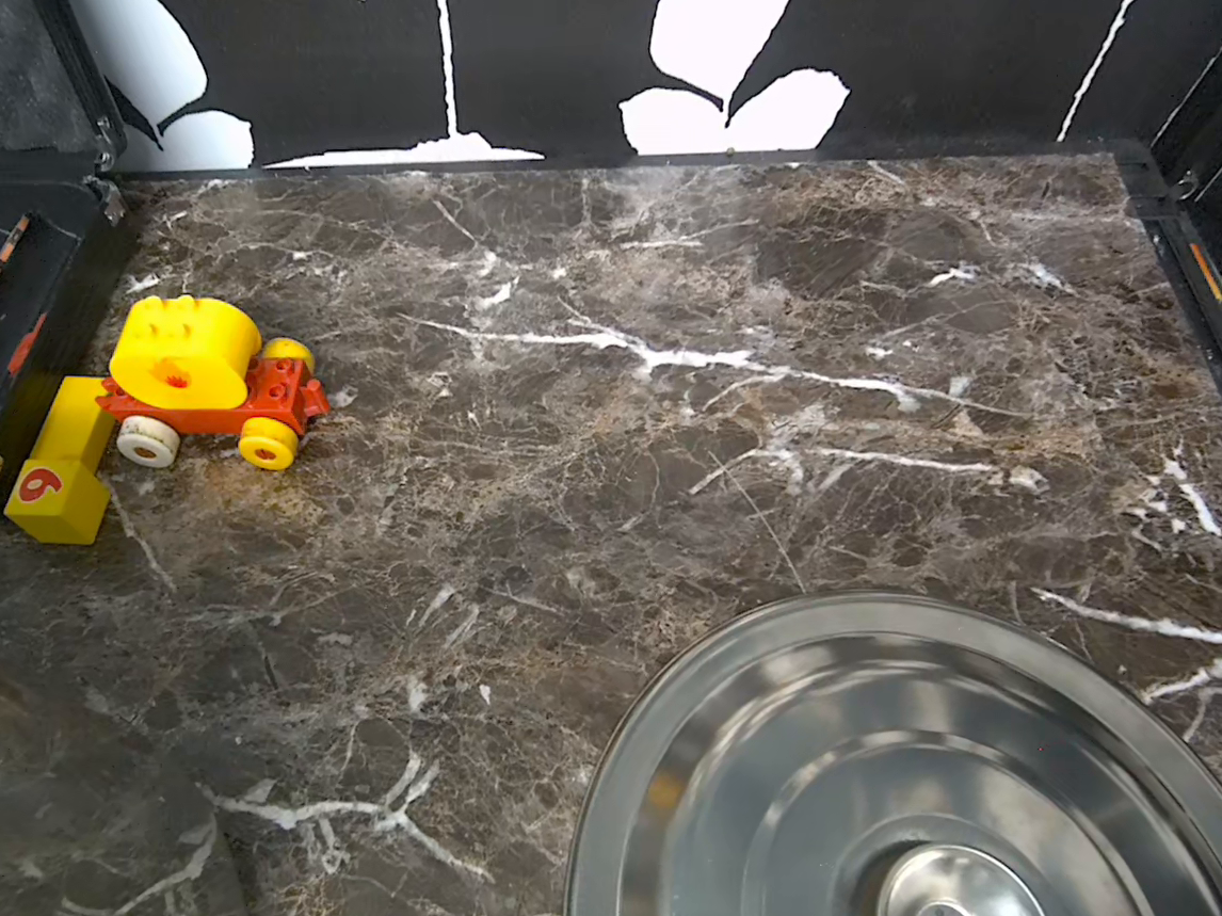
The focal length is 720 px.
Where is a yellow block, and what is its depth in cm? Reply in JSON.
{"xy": [188, 344], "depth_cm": 32.9}
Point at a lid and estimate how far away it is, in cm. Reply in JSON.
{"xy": [878, 766], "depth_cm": 27.7}
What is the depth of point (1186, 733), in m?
0.292
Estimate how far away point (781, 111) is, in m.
0.462
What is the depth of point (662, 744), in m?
0.300
